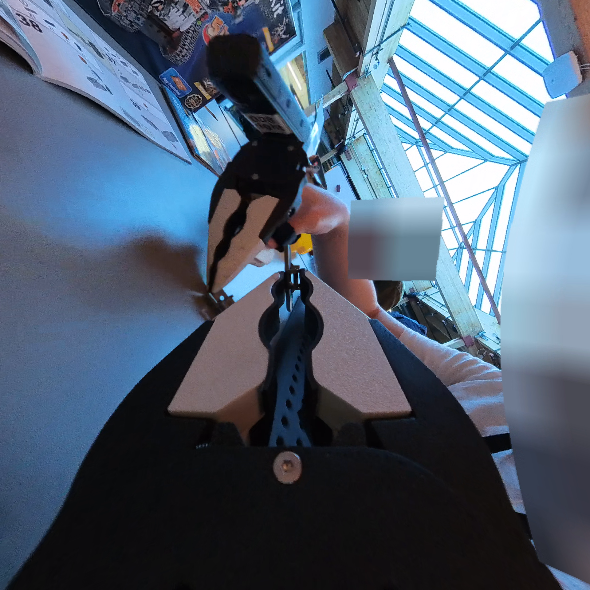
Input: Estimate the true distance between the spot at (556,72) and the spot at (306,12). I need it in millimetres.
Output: approximately 5232 mm
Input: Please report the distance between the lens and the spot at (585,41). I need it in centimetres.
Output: approximately 167.5 cm
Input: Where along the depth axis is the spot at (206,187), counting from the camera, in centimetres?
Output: approximately 35.2 cm
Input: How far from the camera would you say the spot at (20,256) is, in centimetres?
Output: approximately 10.6 cm
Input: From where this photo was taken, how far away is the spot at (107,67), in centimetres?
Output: approximately 24.6 cm
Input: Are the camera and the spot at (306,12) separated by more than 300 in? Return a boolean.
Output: false
